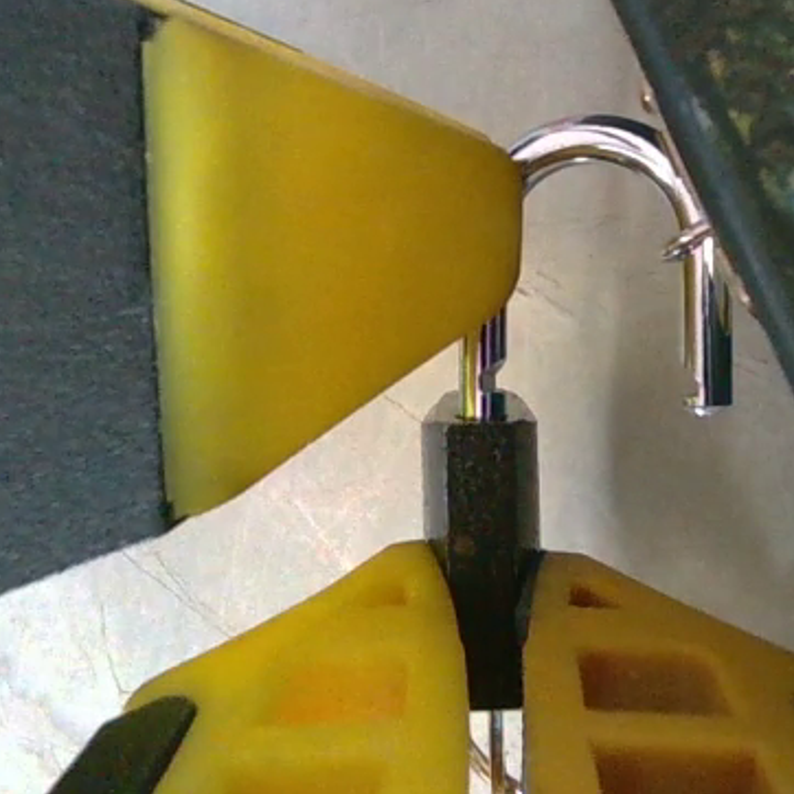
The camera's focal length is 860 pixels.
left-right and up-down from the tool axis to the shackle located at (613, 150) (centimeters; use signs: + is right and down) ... +1.1, -4.8
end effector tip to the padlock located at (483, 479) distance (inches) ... 0.7
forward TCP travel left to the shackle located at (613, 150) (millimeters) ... 10
